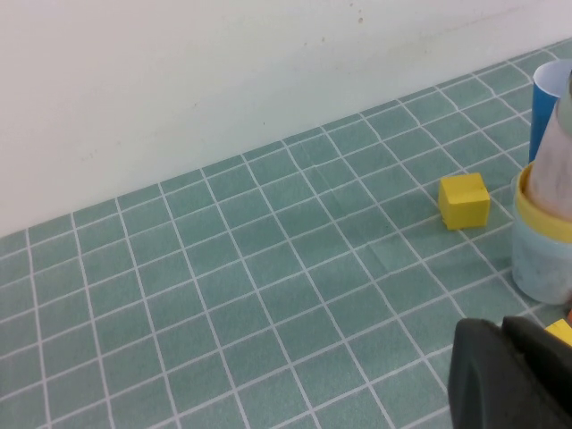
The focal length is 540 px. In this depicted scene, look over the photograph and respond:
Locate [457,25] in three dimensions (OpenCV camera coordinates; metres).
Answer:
(0.193, -0.224, 0.625)

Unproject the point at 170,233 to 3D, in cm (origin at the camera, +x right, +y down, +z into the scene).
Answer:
(-12.1, 1.3, 56.0)

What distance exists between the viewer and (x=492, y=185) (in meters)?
0.54

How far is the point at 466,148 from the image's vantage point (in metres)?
0.59

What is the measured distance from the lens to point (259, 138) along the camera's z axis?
629mm

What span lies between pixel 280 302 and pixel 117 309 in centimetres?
15.2

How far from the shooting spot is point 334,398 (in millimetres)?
414

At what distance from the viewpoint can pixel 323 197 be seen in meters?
0.56

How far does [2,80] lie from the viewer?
48.2cm

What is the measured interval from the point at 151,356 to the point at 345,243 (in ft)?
0.66

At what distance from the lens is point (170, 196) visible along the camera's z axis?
23.56 inches

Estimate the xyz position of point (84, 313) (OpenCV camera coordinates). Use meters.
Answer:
(-0.188, 0.085, 0.506)

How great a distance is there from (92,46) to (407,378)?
39.1 cm

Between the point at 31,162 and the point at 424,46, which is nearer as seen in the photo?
the point at 31,162

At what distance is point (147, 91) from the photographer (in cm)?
53.9

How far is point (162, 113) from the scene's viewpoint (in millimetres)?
561

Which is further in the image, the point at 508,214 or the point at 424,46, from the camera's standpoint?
the point at 424,46

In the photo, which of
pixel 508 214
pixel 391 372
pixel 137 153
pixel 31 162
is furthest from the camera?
pixel 137 153

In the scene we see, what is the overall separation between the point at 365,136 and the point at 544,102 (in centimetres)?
22.1

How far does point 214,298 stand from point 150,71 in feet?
0.75

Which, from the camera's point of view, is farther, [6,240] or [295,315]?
[6,240]

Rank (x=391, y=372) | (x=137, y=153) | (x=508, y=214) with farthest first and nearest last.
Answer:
(x=137, y=153)
(x=508, y=214)
(x=391, y=372)

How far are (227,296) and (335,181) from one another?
0.572ft
